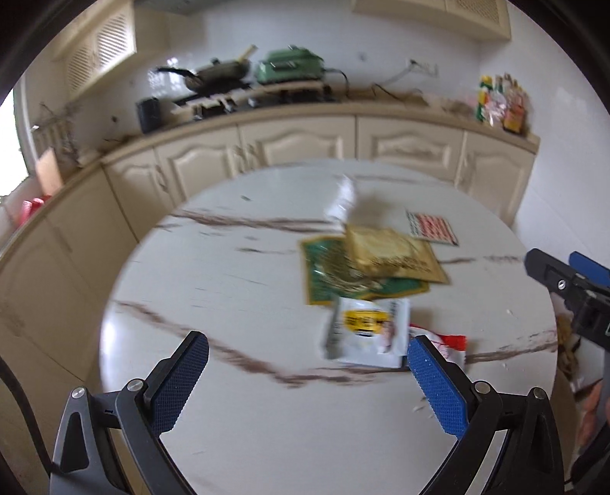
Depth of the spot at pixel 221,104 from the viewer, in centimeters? It's 88.0 centimeters away.
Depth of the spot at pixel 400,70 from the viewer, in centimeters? It's 96.0 centimeters away.
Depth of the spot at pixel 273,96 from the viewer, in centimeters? It's 96.2 centimeters away.
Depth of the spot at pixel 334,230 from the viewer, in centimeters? It's 27.4 centimeters away.
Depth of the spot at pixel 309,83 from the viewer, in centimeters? It's 75.4 centimeters away.
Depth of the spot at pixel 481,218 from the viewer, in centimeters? It's 28.2 centimeters away.
